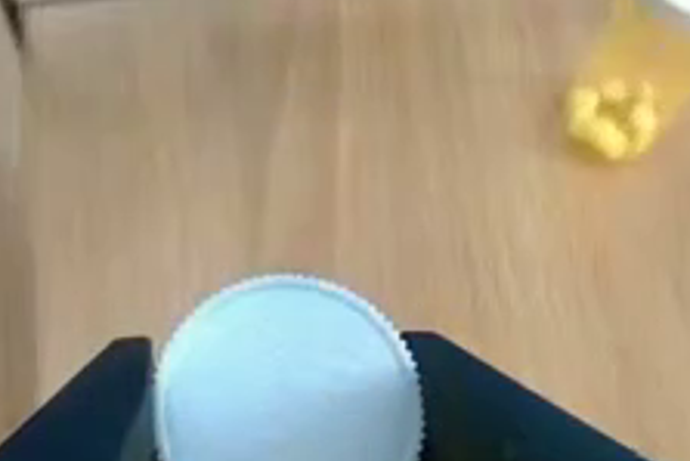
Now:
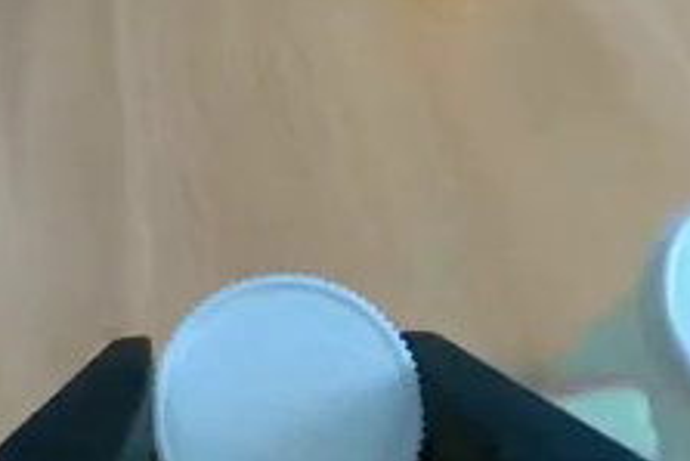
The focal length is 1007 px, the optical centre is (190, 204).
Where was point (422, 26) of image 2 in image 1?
[591, 194]
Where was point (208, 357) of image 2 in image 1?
moved
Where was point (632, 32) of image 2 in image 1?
out of view
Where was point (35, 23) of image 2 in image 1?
[273, 158]
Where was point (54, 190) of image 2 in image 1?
hidden
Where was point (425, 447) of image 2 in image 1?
on the gripper
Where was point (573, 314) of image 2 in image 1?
out of view
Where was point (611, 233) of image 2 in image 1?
out of view
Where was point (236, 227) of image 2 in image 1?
hidden
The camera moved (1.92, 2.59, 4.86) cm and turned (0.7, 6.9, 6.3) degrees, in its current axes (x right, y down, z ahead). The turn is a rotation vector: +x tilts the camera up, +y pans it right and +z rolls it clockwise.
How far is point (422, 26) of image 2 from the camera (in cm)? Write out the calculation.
Same point in image 1: (591, 194)
Lens distortion: small
Without the rotation = (591, 194) rotated by (-0.7, -6.9, -6.3) degrees = (454, 171)
Disparity in y = 171 − 26 = 145 px
Pixels from centre = 171 − 204 = -33 px
Depth = (focal length × move down − pixels from centre × move ahead) / disparity = (1007 × 2.59 − (-33) × 4.86) / 145 = (2608.13 − (-160.38)) / 145 = 2768.51 / 145 = 19.1 cm
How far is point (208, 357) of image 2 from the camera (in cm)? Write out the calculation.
Same point in image 1: it moved, so can't triangulate
Depth by eye ≈ 9.6 cm
